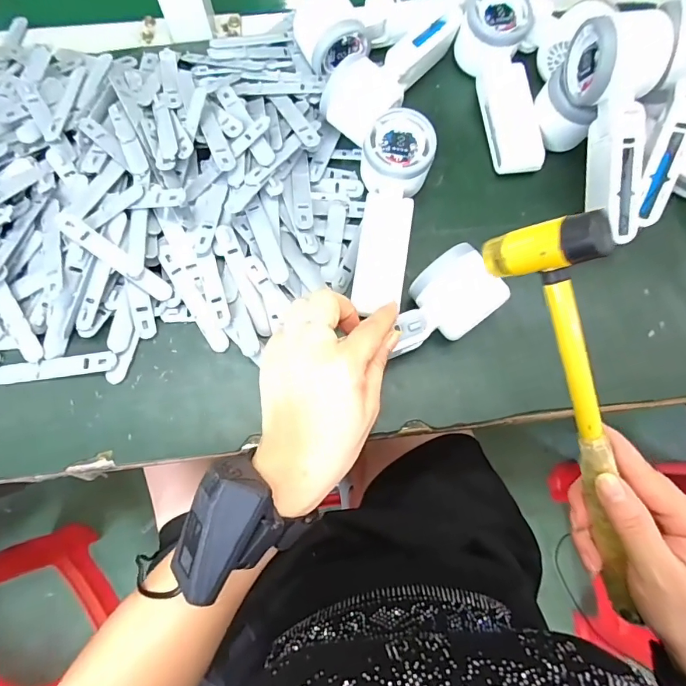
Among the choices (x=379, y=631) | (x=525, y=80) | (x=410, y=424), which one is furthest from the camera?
(x=525, y=80)

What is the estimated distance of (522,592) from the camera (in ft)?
1.379

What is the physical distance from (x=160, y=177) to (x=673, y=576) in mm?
433

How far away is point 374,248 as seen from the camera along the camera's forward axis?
1.163 ft

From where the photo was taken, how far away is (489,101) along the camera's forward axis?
405 millimetres

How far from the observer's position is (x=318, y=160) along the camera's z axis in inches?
15.54

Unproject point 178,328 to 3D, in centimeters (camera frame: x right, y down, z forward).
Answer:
(-13.3, -1.2, 35.7)

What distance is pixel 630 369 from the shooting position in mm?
361

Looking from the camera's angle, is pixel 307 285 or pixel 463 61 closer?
pixel 307 285

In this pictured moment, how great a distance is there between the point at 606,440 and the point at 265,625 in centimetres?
34.0

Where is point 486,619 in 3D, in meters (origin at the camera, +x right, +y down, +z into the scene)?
(0.098, 0.187, 0.299)

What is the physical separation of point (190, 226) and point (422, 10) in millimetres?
305

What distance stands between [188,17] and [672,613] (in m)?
0.601

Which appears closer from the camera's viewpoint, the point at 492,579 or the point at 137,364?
the point at 137,364

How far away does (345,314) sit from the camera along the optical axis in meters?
0.293

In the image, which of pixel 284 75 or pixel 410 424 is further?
pixel 284 75

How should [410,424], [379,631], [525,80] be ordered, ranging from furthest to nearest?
[525,80] > [410,424] > [379,631]

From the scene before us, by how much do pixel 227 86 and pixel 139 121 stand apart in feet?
0.273

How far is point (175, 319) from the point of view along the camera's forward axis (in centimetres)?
35.6

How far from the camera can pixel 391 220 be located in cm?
36.2

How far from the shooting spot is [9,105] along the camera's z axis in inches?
15.09

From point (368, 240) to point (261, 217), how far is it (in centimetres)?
9.1

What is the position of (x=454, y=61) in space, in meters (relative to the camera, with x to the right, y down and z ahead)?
(0.113, -0.286, 0.448)
